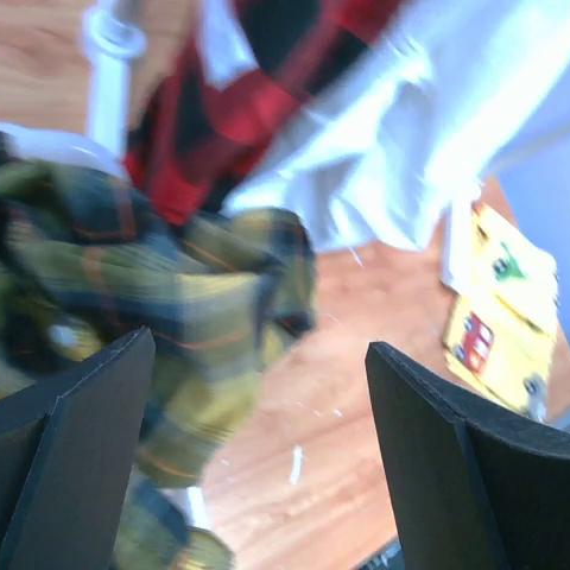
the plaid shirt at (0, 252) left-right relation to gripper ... left
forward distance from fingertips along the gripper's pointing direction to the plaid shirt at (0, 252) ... 6.9 cm
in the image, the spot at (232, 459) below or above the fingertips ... below
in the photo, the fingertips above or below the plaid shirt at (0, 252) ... below
